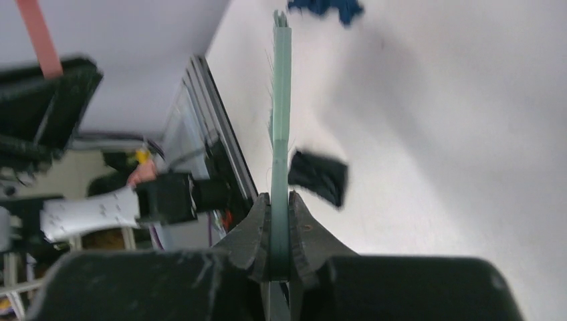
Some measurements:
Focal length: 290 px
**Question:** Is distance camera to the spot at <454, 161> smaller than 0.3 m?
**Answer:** Yes

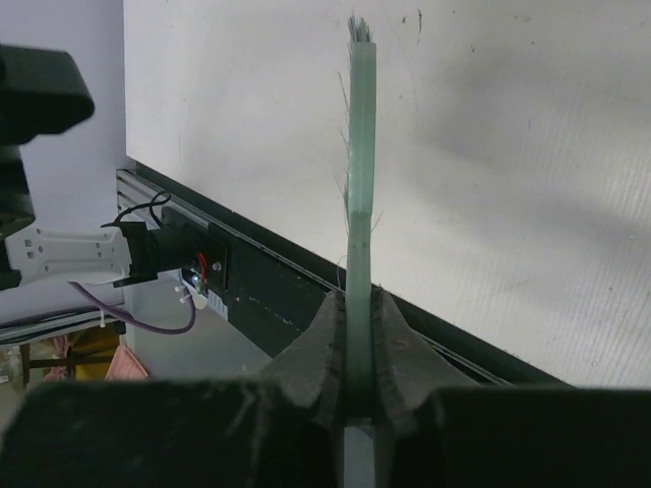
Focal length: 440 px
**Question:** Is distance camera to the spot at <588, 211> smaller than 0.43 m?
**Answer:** Yes

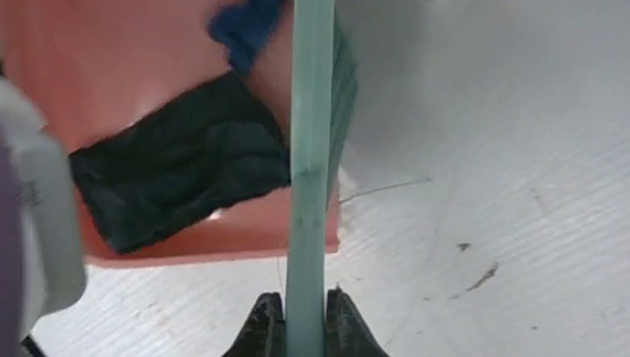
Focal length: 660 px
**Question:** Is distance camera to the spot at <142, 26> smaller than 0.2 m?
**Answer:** No

